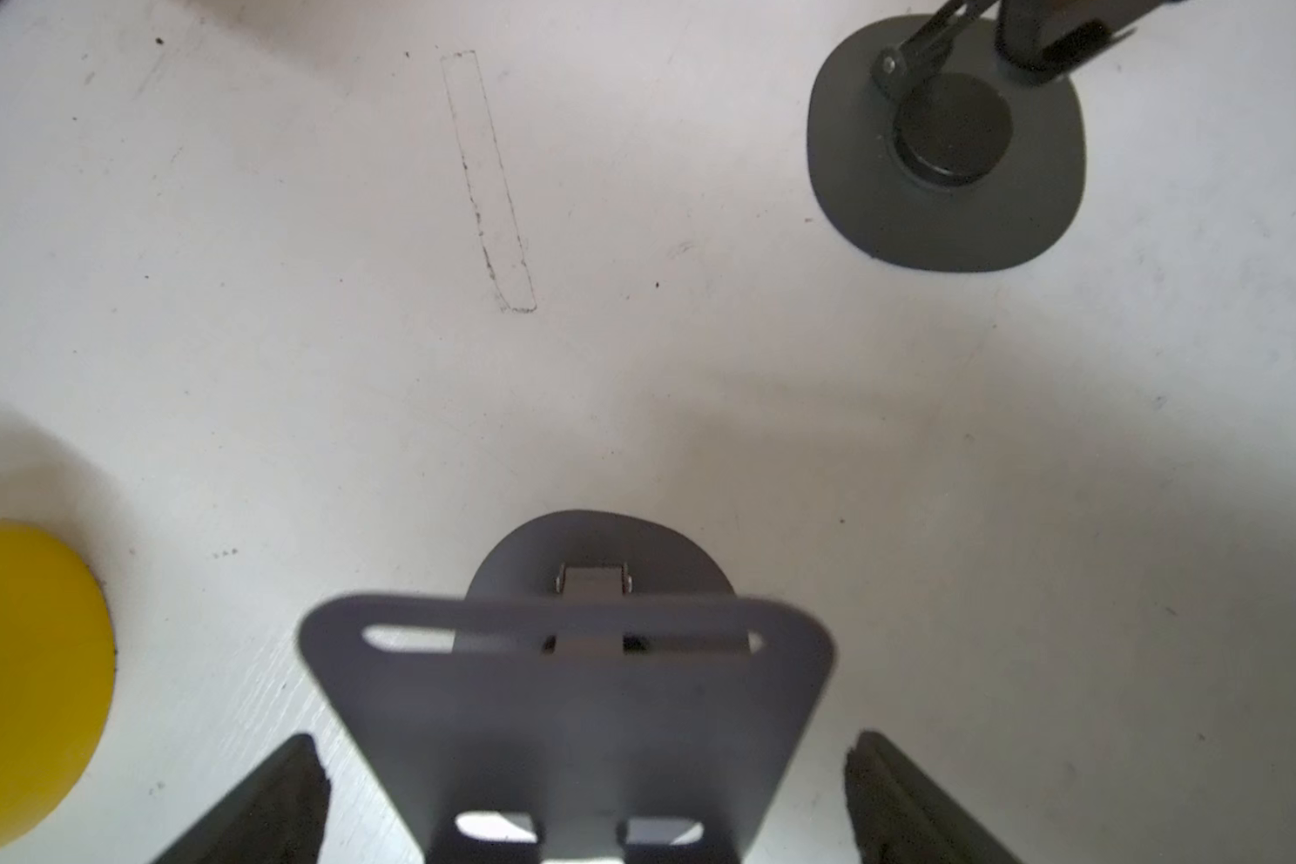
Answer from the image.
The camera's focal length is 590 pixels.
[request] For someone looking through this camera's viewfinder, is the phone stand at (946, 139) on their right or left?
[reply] right
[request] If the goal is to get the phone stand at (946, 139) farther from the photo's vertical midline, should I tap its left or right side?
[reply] left
